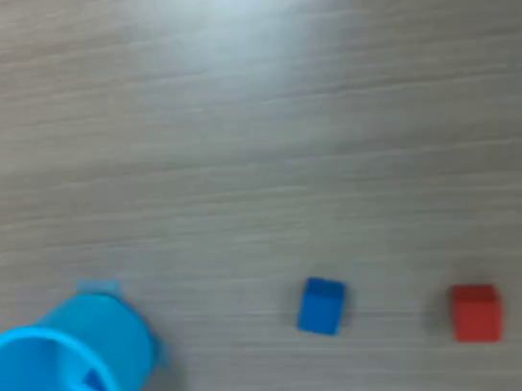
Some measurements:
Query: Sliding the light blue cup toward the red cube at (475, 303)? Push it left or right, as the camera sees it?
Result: right
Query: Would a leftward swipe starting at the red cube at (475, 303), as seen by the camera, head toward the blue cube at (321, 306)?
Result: yes
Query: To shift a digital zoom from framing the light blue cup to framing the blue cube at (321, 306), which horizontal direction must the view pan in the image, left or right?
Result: right
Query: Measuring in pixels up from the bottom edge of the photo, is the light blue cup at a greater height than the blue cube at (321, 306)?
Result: no
